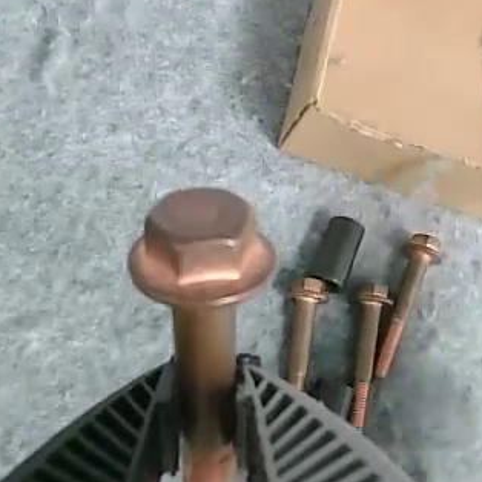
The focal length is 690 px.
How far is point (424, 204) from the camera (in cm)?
35.6
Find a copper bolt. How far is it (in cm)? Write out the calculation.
Position in the image: (375, 298)
Opposite edges: (364, 425), (375, 285)
Size in pixels = √((375 - 364)² + (425 - 285)²) = 140 px
Real size ≈ 6.4 cm
Depth = focal length · real size / size in pixels = 690 · 6.4 / 140 = 31.5 cm
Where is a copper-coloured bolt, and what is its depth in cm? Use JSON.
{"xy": [201, 260], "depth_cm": 9.9}
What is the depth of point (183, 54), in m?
0.353
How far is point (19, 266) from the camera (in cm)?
30.8
